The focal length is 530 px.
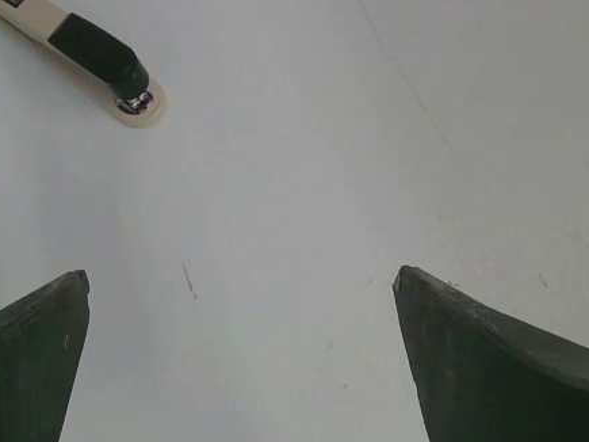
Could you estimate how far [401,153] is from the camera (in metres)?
0.38

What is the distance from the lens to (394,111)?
39.0cm

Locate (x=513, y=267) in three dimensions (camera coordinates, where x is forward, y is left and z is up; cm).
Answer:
(37.3, -14.9, -3.2)

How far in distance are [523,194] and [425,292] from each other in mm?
278

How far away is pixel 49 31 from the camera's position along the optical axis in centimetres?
34.1

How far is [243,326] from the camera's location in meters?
0.35

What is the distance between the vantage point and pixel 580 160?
1.280 feet

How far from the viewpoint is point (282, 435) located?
344 millimetres

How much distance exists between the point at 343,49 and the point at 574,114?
173 millimetres

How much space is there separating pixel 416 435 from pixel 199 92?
0.918 feet

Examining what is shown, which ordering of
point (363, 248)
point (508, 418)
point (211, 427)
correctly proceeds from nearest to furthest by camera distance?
1. point (508, 418)
2. point (211, 427)
3. point (363, 248)

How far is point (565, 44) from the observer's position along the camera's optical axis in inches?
15.98

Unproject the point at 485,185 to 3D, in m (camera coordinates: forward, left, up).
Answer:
(0.383, -0.133, 0.025)

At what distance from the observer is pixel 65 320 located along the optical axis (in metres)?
0.13

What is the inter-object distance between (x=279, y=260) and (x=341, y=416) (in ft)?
0.36

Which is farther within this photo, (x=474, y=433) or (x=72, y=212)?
(x=72, y=212)

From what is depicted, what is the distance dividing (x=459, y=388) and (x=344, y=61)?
0.32m

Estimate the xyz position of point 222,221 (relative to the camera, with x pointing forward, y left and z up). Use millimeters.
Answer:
(369, 51, 0)

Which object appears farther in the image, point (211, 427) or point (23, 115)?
point (23, 115)

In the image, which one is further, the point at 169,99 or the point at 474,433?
the point at 169,99

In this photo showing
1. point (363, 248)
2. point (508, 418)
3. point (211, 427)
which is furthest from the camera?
point (363, 248)

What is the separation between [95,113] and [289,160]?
0.15 m

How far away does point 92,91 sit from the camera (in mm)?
382
